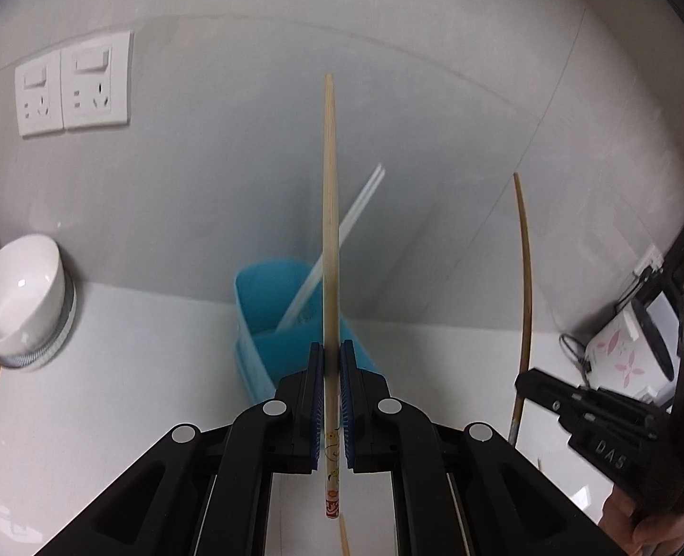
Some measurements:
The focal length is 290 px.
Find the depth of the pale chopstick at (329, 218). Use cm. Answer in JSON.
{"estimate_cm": 11.8}
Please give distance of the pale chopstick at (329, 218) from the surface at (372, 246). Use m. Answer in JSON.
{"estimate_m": 0.206}
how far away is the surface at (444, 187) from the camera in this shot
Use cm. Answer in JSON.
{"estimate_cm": 27.3}
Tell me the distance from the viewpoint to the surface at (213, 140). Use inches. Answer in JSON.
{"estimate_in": 8.5}
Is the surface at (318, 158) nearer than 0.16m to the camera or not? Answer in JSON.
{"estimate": false}
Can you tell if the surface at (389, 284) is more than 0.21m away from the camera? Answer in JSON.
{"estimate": true}
